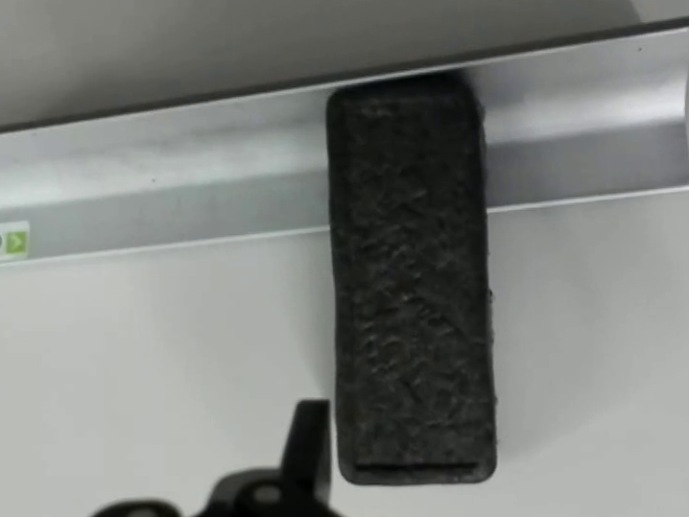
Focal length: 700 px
[INFO] the eraser real width: 4.8 cm.
[INFO] the eraser max extent: 12.7 cm.
[INFO] farther from lens, the eraser or the white board: The white board.
[INFO] camera depth of the metal ledge: 28.5 cm.
